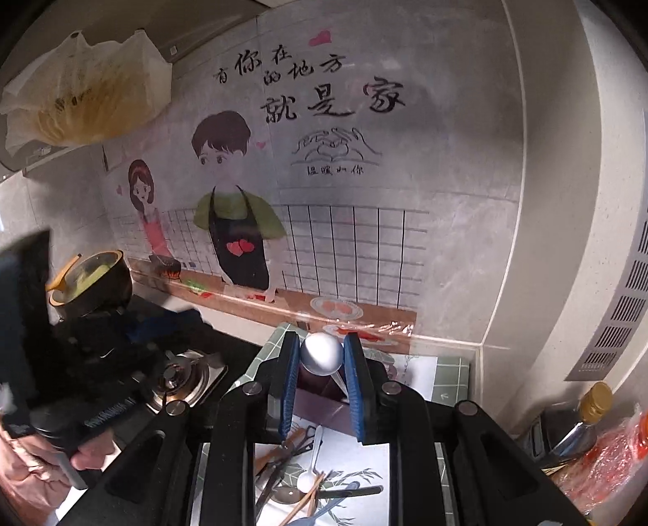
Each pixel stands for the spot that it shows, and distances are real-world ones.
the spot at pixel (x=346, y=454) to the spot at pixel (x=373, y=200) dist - 16.4 inches
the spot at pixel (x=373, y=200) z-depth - 15.3 inches
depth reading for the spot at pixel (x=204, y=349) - 22.3 inches
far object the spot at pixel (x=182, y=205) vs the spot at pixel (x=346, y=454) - the spot at pixel (x=182, y=205)
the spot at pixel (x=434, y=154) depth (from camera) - 12.4 inches
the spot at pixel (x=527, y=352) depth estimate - 8.4 inches
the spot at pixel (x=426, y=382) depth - 16.8 inches
